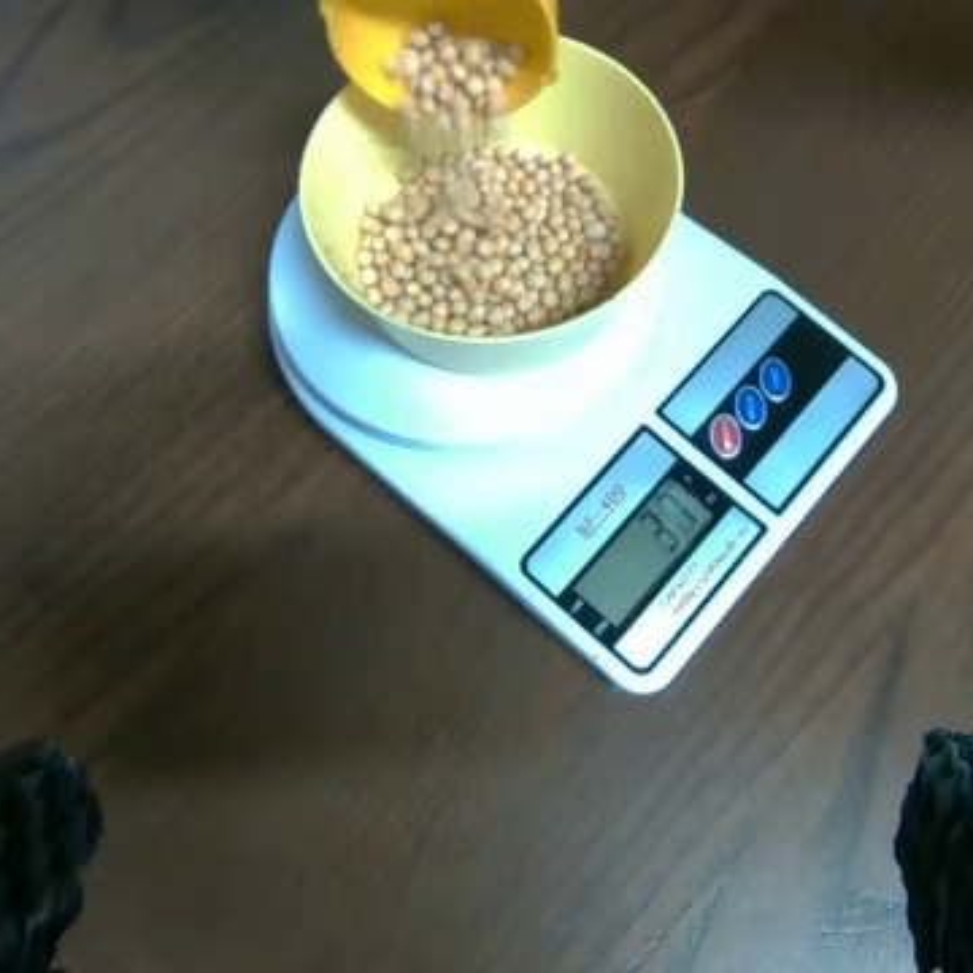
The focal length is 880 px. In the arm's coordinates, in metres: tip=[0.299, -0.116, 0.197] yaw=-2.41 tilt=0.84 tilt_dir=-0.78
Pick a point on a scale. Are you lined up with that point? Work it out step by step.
Scale: at (620, 471)
Spot straight below the gripper: (539, 828)
Gap right in the picture ≈ 0.029 m
Gap up in the picture ≈ 0.113 m
Picture right, in the arm's axes = (cos(yaw), sin(yaw)) = (cos(-2.41), sin(-2.41)) = (-0.744, -0.668)
Picture up, in the arm's axes = (-sin(yaw), cos(yaw)) = (0.668, -0.744)
Move = gap right × picture right + gap up × picture up = 0.029 × (-0.744, -0.668) + 0.113 × (0.668, -0.744) = (0.054, -0.103) m
New position = tip + move = (0.299, -0.116) + (0.054, -0.103) = (0.353, -0.219) m
Length of the move = √(0.054² + (-0.103)²) = 0.116 m
Lined up (within 0.02 m)? 0.116 ≥ 0.02, so no
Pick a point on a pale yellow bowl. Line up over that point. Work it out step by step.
Pale yellow bowl: at (595, 117)
Spot straight below the gripper: (539, 828)
Gap right in the picture ≈ 0.023 m
Gap up in the picture ≈ 0.224 m
Picture right, in the arm's axes = (cos(yaw), sin(yaw)) = (cos(-2.41), sin(-2.41)) = (-0.744, -0.668)
Picture up, in the arm's axes = (-sin(yaw), cos(yaw)) = (0.668, -0.744)
Move = gap right × picture right + gap up × picture up = 0.023 × (-0.744, -0.668) + 0.224 × (0.668, -0.744) = (0.133, -0.182) m
New position = tip + move = (0.299, -0.116) + (0.133, -0.182) = (0.432, -0.298) m
Length of the move = √(0.133² + (-0.182)²) = 0.225 m
Lined up before the move (within 0.02 m)? 0.225 ≥ 0.02, so no
